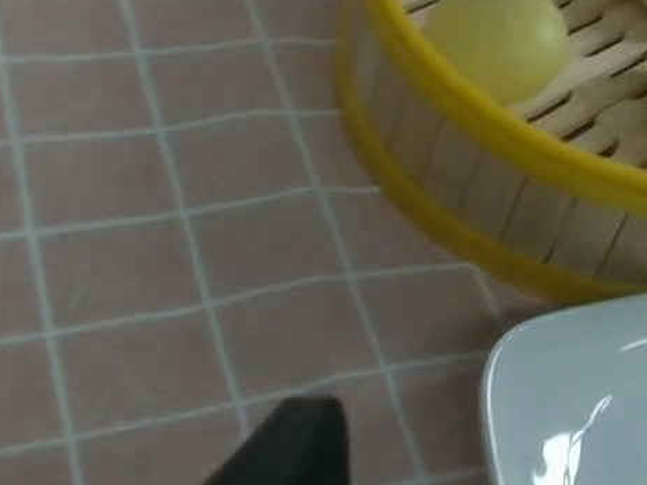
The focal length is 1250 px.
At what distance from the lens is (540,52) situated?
0.460 metres

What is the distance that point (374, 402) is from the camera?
1.326 ft

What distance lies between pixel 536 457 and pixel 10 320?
6.53 inches

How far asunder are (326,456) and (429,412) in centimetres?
29.8

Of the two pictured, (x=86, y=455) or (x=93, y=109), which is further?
(x=93, y=109)

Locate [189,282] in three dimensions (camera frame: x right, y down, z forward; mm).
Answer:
(-43, 13, 423)

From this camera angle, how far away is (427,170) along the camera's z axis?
0.438 m

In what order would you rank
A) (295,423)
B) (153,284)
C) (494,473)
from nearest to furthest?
1. (295,423)
2. (494,473)
3. (153,284)

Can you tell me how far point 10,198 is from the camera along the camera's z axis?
0.433 m

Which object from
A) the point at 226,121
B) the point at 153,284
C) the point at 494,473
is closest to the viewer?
the point at 494,473

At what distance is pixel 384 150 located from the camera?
45.2 cm

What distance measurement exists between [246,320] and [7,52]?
0.462ft

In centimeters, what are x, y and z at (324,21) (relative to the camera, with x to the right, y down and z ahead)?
(0.0, -9.0, 51.4)

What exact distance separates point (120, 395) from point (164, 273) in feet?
0.156

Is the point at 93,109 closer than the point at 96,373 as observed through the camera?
No

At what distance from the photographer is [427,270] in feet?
1.451

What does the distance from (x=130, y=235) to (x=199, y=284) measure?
2.9 cm

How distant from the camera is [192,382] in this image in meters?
0.400

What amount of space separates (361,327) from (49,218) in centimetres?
10.7

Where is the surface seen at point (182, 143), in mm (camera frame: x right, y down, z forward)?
(-49, -36, 460)

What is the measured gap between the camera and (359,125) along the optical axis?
18.23 inches

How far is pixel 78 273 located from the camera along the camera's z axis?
41.8 centimetres
